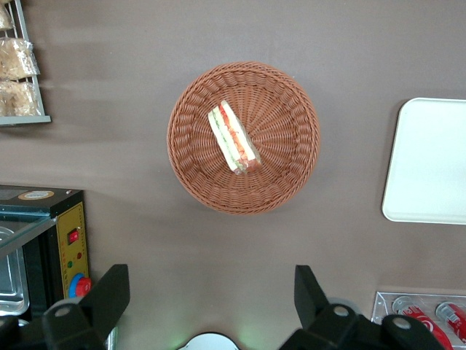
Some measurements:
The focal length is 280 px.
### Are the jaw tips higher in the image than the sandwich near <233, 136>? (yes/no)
no

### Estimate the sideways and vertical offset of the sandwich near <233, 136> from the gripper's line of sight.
right: 0.011 meters / up: 0.069 meters

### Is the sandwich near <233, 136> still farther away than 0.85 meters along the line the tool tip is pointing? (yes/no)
no

